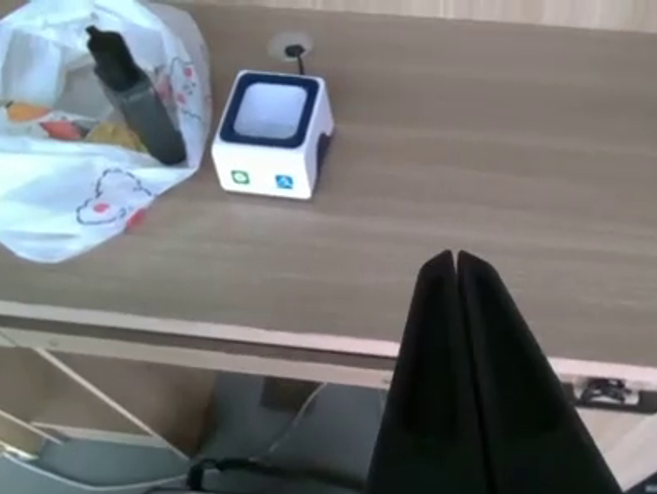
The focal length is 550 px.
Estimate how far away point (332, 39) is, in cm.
69.5
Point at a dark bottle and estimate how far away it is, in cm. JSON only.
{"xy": [127, 84], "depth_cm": 49.8}
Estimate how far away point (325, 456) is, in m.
1.108
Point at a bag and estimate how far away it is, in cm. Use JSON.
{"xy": [49, 177], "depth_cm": 47.3}
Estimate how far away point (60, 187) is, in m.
0.484
